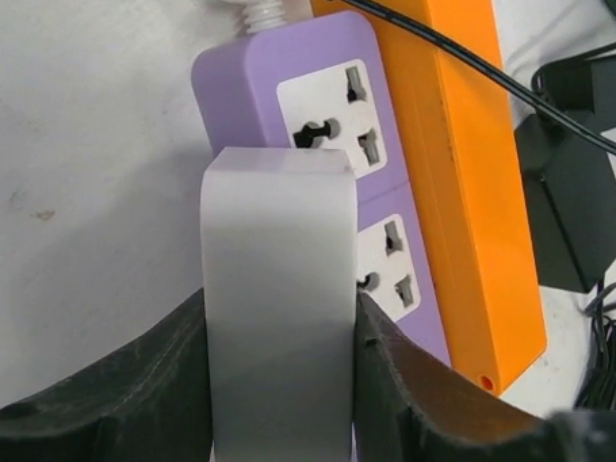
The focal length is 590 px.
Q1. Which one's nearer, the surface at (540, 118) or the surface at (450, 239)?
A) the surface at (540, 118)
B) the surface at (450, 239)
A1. B

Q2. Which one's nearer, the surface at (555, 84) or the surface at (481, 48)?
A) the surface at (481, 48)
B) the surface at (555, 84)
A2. A

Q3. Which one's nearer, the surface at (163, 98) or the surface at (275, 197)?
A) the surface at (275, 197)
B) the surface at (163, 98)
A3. A

